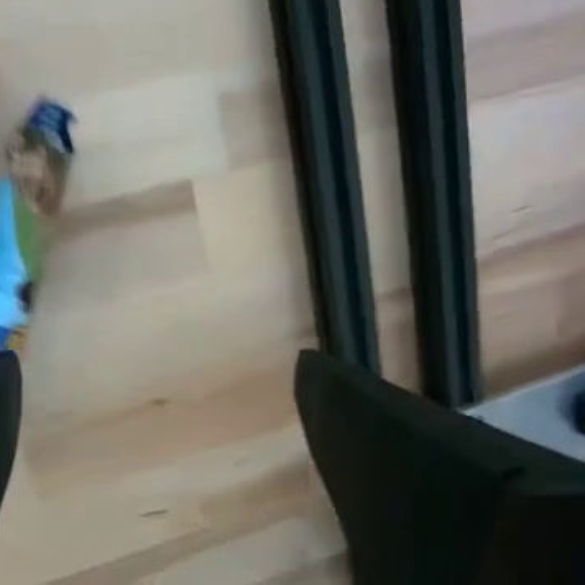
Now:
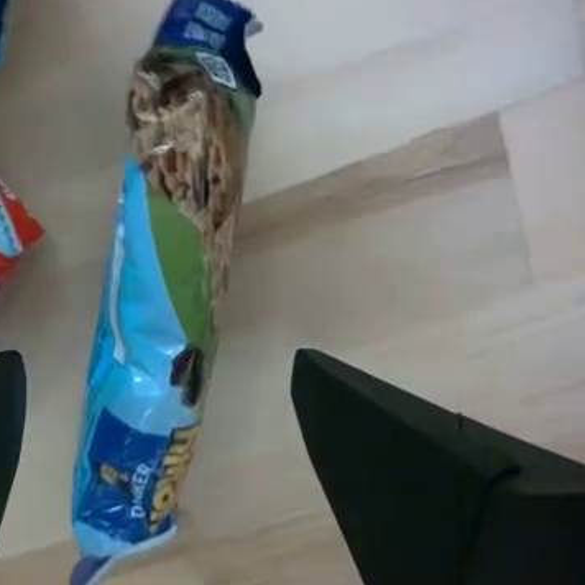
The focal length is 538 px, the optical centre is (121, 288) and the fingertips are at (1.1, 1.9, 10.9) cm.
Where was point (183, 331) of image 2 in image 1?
[24, 269]
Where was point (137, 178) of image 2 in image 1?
[6, 184]
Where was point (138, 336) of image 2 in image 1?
out of view
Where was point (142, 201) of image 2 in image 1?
[8, 196]
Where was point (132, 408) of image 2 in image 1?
out of view
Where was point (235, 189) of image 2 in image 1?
[56, 199]
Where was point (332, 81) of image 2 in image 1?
[110, 152]
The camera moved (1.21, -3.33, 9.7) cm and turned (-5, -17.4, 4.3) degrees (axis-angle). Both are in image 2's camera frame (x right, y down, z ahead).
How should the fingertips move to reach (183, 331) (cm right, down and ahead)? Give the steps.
In image 1: (24, 269)
Lens distortion: small
With the camera's turn undone = (24, 269) rotated by (5, 17.4, -4.3) degrees = (186, 223)
Disparity in y = 223 - 331 = -108 px
Pixels from centre = 223 - 288 = -65 px
Depth = (focal length * move down - pixels from centre * move ahead) / disparity = (538 * (-3.33) - (-65) * 9.7) / (-108) = (-1791.54 - (-630.5)) / (-108) = -1161.04 / (-108) = 10.8 cm
Right of the camera = (x - centre x) * depth / focal length = (183 - 121) * 10.8 / 538 = 1.2 cm
Down from the camera = (y - centre y) * depth / focal length = (331 - 288) * 10.8 / 538 = 0.9 cm
Offset = (right, down, depth) - fingertips = (1.2, 0.9, 10.8) - (1.1, 1.9, 10.9) = (0.1, -1.0, -0.1) cm
Between the fingers? maybe
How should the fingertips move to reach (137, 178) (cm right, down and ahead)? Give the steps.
In image 1: (6, 184)
Lens distortion: small
With the camera's turn undone = (6, 184) rotated by (5, 17.4, -4.3) degrees = (161, 140)
Disparity in y = 140 - 178 = -38 px
Pixels from centre = 140 - 288 = -148 px
Depth = (focal length * move down - pixels from centre * move ahead) / disparity = (538 * (-3.33) - (-148) * 9.7) / (-38) = (-1791.54 - (-1435.6)) / (-38) = -355.94 / (-38) = 9.4 cm
Right of the camera = (x - centre x) * depth / focal length = (137 - 121) * 9.4 / 538 = 0.3 cm
Down from the camera = (y - centre y) * depth / focal length = (178 - 288) * 9.4 / 538 = -1.9 cm
Offset = (right, down, depth) - fingertips = (0.3, -1.9, 9.4) - (1.1, 1.9, 10.9) = (-0.8, -3.8, -1.5) cm
Between the fingers? no
